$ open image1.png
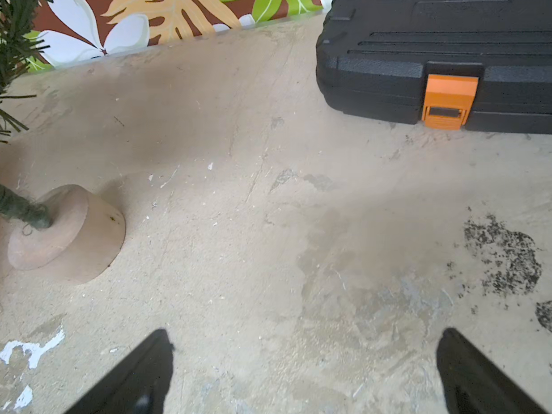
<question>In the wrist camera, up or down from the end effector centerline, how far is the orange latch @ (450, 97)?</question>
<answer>1.2 inches up</answer>
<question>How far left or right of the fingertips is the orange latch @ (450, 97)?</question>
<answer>4.7 inches to the right</answer>
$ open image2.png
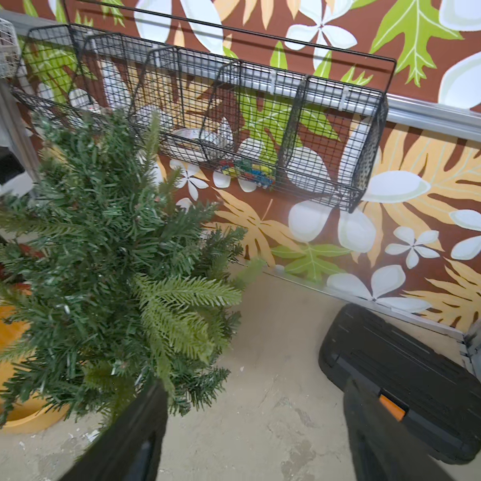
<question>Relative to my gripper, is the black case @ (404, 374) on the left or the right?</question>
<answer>Right</answer>
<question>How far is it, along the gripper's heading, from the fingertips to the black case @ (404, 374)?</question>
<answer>Roughly 9.4 inches</answer>
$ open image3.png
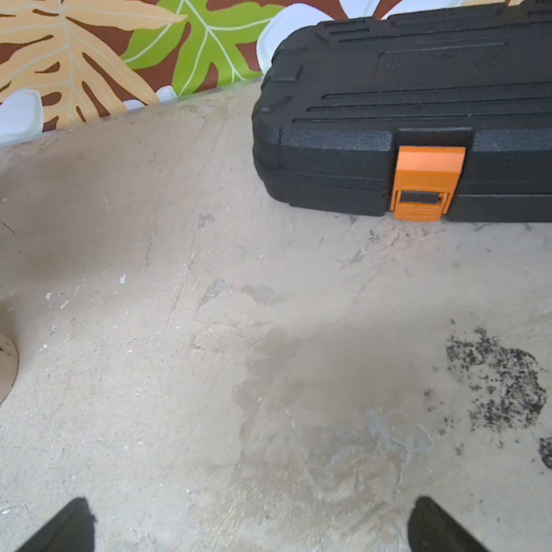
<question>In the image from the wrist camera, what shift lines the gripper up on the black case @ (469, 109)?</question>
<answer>5.1 inches to the right; 3.8 inches up</answer>
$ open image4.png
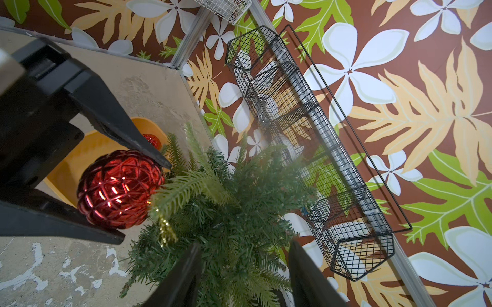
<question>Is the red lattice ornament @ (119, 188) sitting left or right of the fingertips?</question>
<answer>Left</answer>
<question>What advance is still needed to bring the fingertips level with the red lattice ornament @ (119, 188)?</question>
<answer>Roughly 1.1 inches</answer>
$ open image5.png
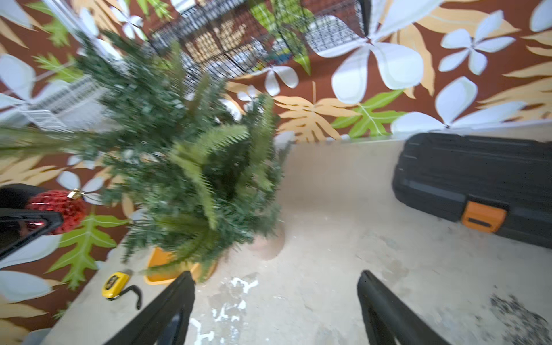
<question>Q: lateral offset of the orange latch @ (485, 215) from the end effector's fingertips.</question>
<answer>11.6 inches to the right</answer>
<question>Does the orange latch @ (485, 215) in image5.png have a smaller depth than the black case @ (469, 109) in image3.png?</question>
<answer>No</answer>
